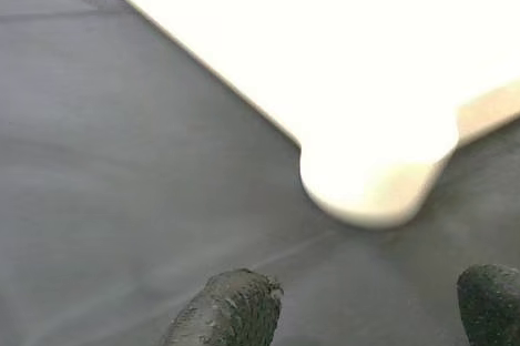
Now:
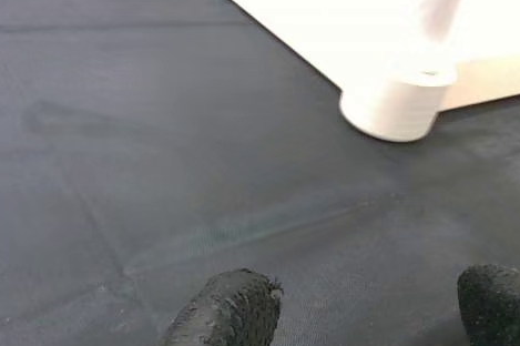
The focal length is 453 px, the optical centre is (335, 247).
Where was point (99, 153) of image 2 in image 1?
[0, 181]
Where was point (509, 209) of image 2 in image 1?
[493, 221]
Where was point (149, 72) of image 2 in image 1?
[69, 71]
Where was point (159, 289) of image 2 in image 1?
out of view
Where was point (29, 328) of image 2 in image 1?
out of view
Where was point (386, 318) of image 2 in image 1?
out of view
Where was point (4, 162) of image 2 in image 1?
out of view
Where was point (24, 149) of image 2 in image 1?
out of view
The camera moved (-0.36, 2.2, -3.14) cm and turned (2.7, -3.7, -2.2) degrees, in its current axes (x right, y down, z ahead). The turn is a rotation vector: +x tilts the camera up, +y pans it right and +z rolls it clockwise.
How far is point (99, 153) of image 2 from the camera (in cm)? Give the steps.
Match in image 1: (0, 181)
Lens distortion: too large to triangulate
Depth ≈ 20.3 cm
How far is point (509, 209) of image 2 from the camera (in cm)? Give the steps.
Match in image 1: (493, 221)
Lens distortion: small
With the camera's turn undone = (493, 221) rotated by (-2.7, 3.7, 2.2) degrees = (527, 249)
Parallax in y = 249 - 209 = 40 px
Pixels from centre = 249 - 247 = 2 px
Depth = (focal length × move down - pixels from centre × move ahead) / parallax = (453 × 2.2 - 2 × (-3.14)) / 40 = (996.6 - (-6.28)) / 40 = 1002.88 / 40 = 25.1 cm
